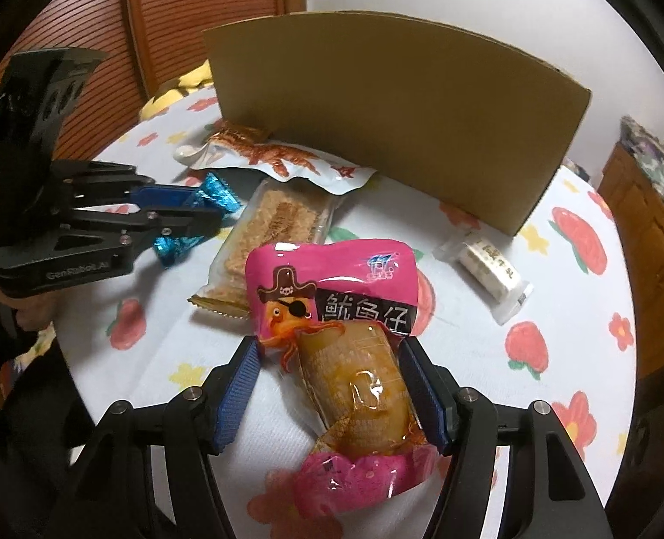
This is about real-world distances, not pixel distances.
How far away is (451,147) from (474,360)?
0.412 ft

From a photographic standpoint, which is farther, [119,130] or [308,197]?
[119,130]

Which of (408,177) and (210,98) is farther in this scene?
(210,98)

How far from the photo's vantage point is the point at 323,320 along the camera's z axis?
107 mm

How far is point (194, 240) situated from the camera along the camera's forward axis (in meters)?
0.155

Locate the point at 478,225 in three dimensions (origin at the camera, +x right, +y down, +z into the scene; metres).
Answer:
(0.105, -0.032, 0.170)

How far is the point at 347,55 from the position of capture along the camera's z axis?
0.128 meters

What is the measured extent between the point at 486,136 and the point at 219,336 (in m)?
0.186

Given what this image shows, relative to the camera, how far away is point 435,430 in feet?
0.217

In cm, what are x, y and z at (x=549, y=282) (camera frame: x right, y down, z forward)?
(15.3, 0.9, 14.3)

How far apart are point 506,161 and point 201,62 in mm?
1046

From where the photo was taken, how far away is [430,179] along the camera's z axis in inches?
6.81

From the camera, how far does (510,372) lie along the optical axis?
112 millimetres

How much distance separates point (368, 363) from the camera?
91mm

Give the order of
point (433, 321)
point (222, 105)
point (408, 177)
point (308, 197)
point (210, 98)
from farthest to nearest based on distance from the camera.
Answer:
point (210, 98) > point (222, 105) > point (408, 177) > point (308, 197) > point (433, 321)

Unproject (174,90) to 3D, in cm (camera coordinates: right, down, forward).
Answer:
(-40.5, -46.4, 48.7)

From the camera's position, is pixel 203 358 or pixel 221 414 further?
pixel 203 358

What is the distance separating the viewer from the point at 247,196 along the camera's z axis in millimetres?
185

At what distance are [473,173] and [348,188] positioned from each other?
0.083 m

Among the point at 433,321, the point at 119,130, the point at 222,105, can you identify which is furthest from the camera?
the point at 119,130

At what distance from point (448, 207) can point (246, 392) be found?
174 millimetres

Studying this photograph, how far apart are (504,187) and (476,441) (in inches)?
5.89

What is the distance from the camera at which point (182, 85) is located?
19.60 inches
